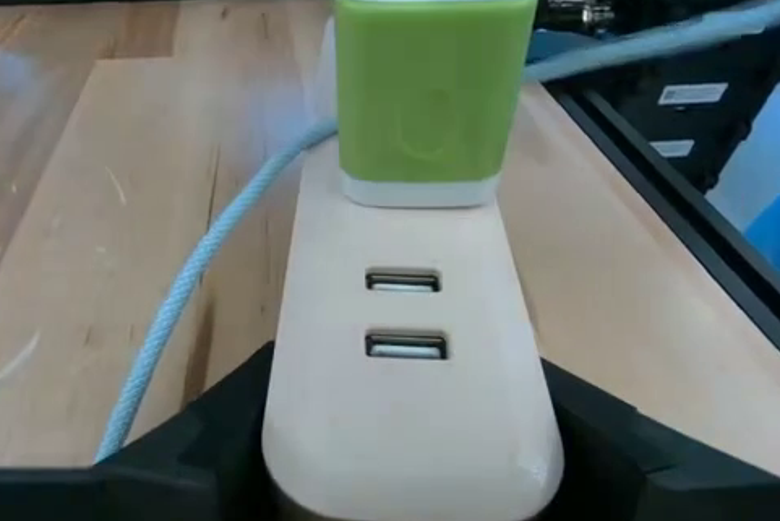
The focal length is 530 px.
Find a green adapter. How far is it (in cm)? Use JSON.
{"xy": [432, 83], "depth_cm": 9.7}
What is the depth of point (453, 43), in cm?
9.3
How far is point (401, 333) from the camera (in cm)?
9.0
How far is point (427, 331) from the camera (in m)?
0.089
